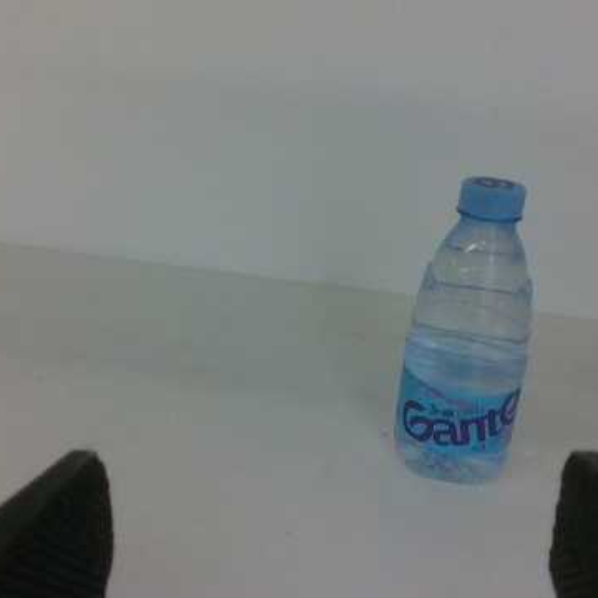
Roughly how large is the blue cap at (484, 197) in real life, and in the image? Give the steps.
Actual span ≈ 2.9 cm
Endpoints: (461, 194), (523, 204)
Span in the image = sqrt((523 - 461)^2 + (204 - 194)^2) = 63 px
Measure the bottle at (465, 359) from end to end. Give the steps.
Actual span ≈ 16.7 cm
Endpoints: (450, 481), (488, 178)
Span in the image = sqrt((488 - 450)^2 + (481 - 178)^2) = 305 px
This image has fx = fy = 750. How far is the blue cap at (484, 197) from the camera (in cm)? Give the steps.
Distance from the camera = focal length * actual span / span in the image = 750 * 2.9 / 63 = 34.5 cm
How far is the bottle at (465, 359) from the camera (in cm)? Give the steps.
Distance from the camera = focal length * actual span / span in the image = 750 * 16.7 / 305 = 41.1 cm
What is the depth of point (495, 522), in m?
0.39
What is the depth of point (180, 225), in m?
0.68
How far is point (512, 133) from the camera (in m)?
0.59
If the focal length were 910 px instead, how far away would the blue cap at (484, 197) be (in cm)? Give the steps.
Distance from the camera = focal length * actual span / span in the image = 910 * 2.9 / 63 = 41.9 cm
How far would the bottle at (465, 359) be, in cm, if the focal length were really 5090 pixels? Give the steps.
Distance from the camera = focal length * actual span / span in the image = 5090 * 16.7 / 305 = 278.7 cm
